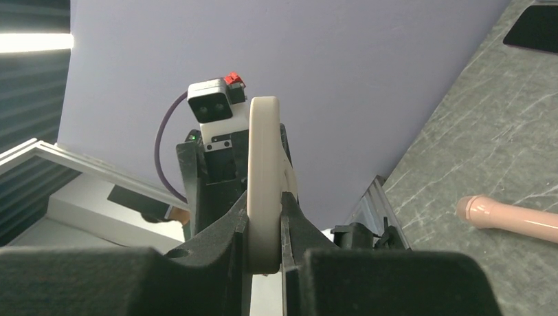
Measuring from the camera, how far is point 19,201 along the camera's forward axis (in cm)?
274.5

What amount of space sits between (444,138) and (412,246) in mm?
239

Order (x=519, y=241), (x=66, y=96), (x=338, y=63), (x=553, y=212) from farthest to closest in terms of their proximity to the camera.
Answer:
(x=66, y=96)
(x=338, y=63)
(x=519, y=241)
(x=553, y=212)

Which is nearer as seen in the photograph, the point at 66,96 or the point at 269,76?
the point at 269,76

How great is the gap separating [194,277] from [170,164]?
860 millimetres

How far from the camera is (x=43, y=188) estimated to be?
2997 mm

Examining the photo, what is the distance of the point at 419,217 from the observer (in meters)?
0.605

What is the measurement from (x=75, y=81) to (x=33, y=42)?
6.704 ft

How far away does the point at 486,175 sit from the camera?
48.7 centimetres

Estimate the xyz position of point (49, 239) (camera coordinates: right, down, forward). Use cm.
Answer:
(-233.2, 82.2, 300.5)

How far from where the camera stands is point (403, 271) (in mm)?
32

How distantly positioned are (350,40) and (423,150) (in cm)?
30.6

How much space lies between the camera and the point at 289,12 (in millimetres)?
668

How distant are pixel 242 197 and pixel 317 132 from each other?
2.225 ft

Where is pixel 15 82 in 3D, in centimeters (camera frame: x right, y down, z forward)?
(-208.4, -59.8, 234.6)

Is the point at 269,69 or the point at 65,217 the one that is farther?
the point at 65,217

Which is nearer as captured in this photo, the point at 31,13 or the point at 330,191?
the point at 330,191

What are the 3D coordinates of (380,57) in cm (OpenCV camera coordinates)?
(23.9, -23.7, 69.9)

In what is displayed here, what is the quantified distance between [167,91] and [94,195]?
10.382 feet

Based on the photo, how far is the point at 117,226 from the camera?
322.4 cm

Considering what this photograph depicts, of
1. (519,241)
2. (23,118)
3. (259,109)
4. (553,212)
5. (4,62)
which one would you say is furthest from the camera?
(23,118)

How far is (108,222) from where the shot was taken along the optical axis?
320.7cm

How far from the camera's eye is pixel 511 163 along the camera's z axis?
0.451 m
